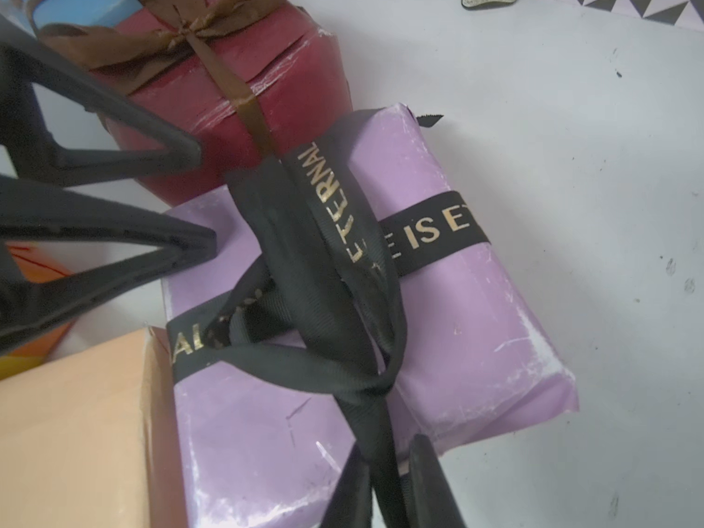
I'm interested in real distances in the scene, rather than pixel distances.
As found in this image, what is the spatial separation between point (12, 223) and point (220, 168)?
0.115 m

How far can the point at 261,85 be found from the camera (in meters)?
0.191

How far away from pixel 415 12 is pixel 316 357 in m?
0.363

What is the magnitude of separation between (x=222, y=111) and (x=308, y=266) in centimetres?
12.1

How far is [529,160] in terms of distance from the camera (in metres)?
0.233

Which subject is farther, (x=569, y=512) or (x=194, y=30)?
(x=194, y=30)

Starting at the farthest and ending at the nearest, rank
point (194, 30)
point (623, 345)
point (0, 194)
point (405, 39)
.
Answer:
1. point (405, 39)
2. point (194, 30)
3. point (623, 345)
4. point (0, 194)

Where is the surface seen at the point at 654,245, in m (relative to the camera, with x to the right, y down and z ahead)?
(0.193, -0.011, 0.191)

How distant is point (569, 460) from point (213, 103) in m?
0.264

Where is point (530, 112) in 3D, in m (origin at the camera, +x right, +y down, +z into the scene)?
(0.147, -0.115, 0.252)

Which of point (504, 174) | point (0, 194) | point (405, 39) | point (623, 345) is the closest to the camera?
point (0, 194)

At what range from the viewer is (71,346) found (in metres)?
0.223

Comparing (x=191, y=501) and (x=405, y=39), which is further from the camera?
(x=405, y=39)

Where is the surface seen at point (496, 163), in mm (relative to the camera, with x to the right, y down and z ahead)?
(112, -71, 236)

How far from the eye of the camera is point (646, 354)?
0.166 metres

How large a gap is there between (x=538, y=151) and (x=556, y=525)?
0.729ft

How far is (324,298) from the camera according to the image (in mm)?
112

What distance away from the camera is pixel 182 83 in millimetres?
198

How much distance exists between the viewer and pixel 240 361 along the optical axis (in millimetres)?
117

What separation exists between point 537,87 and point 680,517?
281 mm

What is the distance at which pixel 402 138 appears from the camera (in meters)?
0.156

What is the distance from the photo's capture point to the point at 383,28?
0.326 metres
